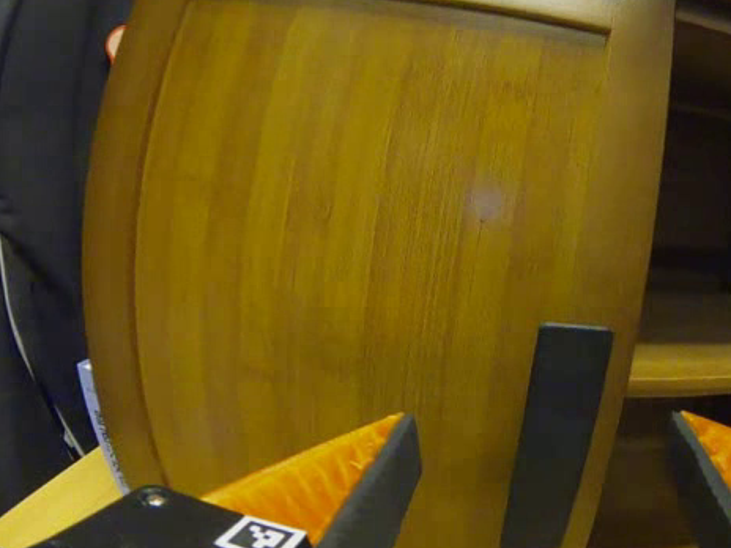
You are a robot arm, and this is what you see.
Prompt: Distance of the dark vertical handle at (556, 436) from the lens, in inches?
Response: Depth: 7.9 inches.

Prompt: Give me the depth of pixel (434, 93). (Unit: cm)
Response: It's about 20.0 centimetres away.

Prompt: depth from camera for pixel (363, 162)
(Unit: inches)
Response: Around 8.4 inches.

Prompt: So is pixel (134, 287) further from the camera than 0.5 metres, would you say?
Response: No

